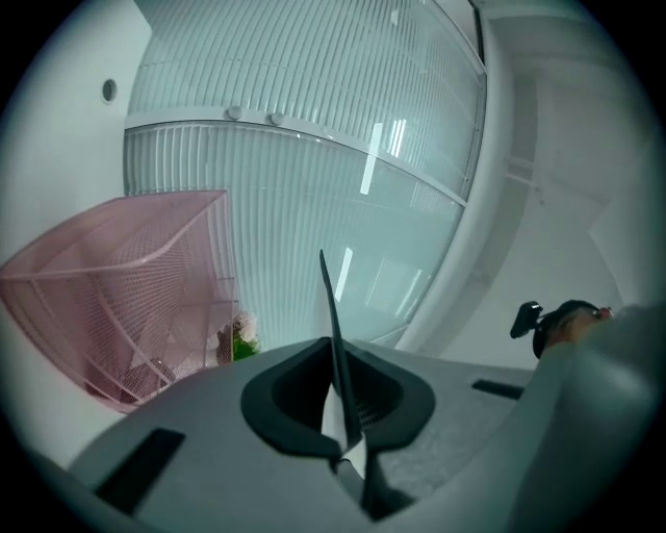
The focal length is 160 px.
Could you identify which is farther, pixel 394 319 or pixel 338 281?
pixel 394 319

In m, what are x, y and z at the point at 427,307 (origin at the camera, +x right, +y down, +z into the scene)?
(0.917, 0.404, 1.401)

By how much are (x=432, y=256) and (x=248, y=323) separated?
1.11 m

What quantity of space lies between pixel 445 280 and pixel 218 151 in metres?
1.73

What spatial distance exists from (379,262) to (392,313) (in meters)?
0.59

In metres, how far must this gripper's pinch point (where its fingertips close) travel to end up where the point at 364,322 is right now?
0.92

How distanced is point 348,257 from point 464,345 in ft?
8.25

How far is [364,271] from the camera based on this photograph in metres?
0.70

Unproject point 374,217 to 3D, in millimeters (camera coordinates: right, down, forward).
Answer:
(150, -190, 572)

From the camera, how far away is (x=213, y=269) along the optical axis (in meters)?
0.38

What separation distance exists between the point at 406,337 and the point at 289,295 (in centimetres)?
157.7

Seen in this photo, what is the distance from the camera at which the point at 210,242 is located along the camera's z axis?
34.8cm

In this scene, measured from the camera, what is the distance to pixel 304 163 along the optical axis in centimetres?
36.8

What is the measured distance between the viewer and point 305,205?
0.43 metres

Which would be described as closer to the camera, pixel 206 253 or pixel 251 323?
pixel 206 253

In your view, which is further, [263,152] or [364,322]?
[364,322]

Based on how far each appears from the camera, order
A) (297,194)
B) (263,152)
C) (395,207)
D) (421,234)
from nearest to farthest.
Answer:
(263,152) → (297,194) → (395,207) → (421,234)

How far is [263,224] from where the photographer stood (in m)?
0.40

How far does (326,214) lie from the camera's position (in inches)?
18.85

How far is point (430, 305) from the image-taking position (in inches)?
56.04

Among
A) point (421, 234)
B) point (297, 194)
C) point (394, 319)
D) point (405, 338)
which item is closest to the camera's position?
point (297, 194)

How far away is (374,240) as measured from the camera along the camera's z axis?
2.086ft

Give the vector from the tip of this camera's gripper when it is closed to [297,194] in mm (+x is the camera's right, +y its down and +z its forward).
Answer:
(-111, -254, 293)

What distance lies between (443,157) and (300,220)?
0.76 meters

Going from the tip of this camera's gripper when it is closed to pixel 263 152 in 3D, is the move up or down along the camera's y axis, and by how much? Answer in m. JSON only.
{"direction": "up", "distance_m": 0.329}

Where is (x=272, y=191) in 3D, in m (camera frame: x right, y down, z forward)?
(-0.162, -0.198, 0.369)

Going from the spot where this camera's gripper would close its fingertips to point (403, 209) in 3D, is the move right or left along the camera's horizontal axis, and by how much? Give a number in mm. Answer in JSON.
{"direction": "right", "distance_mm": 289}
